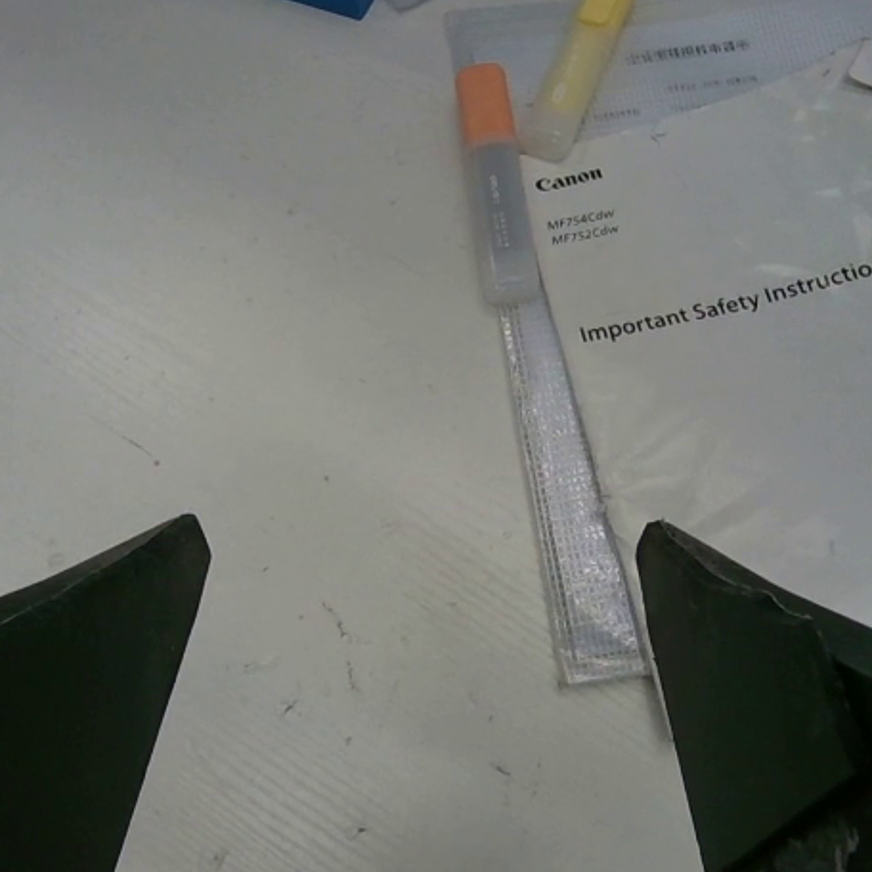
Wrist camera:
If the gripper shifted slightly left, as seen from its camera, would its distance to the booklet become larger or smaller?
larger
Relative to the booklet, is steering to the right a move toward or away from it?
toward
